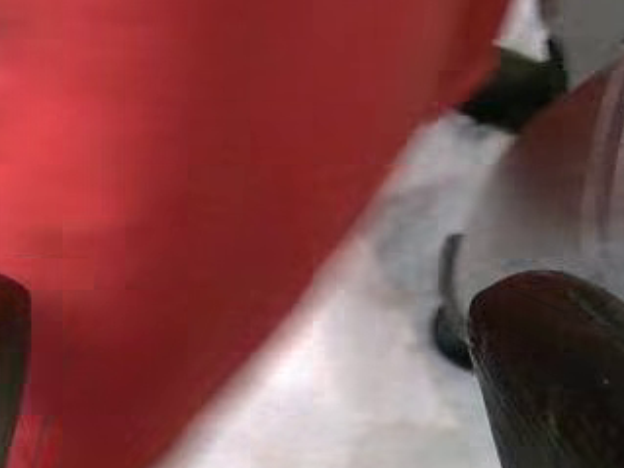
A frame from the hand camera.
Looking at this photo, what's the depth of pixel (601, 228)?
Around 21.7 centimeters.
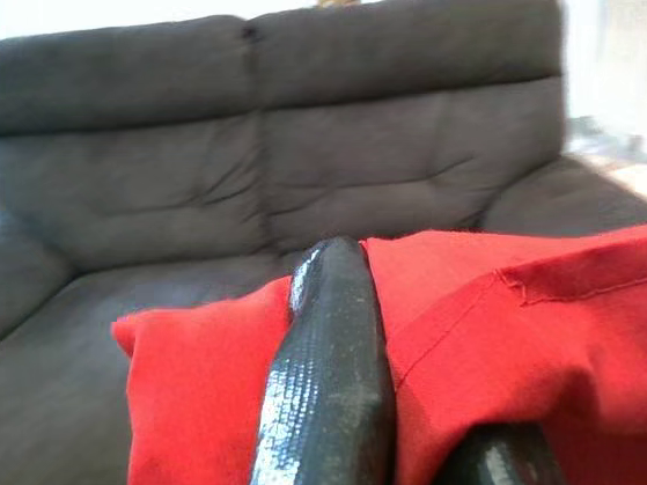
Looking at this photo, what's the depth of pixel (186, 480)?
Around 7.0 centimeters.
